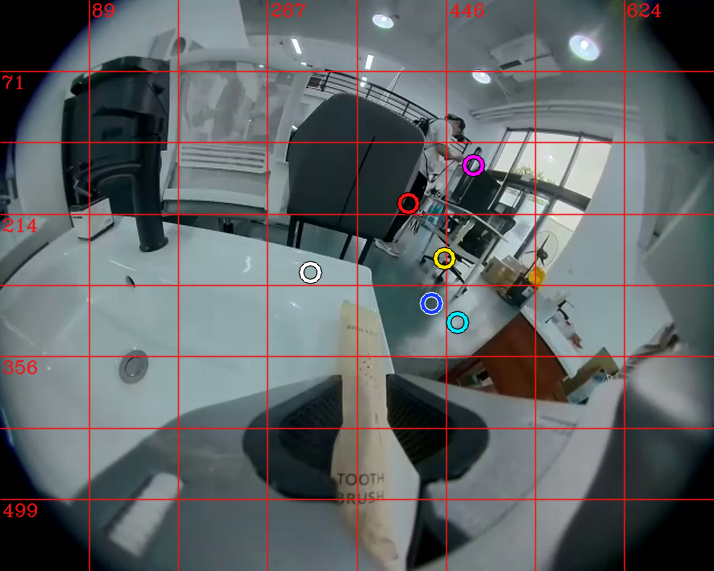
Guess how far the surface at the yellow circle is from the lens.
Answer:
approximately 133 cm
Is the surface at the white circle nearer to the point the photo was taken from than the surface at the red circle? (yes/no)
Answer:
yes
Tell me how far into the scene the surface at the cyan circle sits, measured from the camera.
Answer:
approximately 123 cm
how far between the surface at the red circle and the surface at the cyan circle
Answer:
approximately 117 cm
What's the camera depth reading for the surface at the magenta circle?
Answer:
approximately 95 cm
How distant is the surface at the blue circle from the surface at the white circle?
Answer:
approximately 125 cm
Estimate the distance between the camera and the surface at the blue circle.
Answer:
approximately 130 cm
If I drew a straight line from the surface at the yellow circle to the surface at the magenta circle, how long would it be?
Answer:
approximately 78 cm
